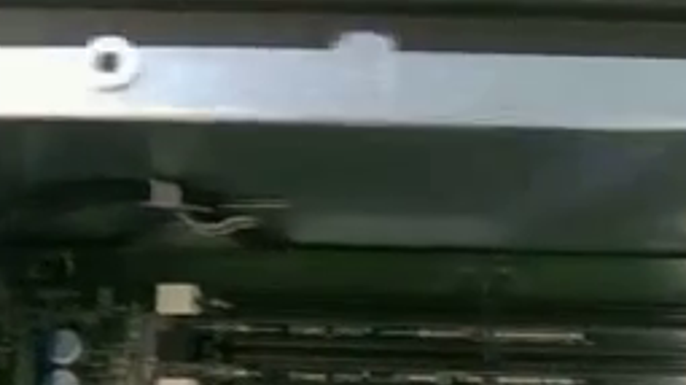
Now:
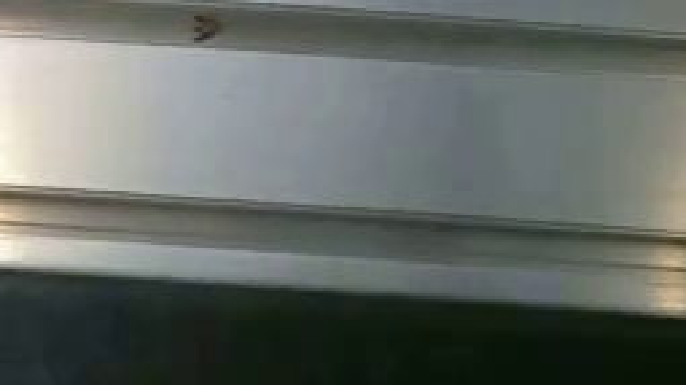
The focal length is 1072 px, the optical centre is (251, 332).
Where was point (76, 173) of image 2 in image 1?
hidden
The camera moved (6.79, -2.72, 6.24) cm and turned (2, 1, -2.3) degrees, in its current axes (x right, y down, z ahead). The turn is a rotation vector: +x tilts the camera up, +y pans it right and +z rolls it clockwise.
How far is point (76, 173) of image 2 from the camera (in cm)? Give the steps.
In image 1: hidden, so can't triangulate
Estimated depth ≈ 21.0 cm
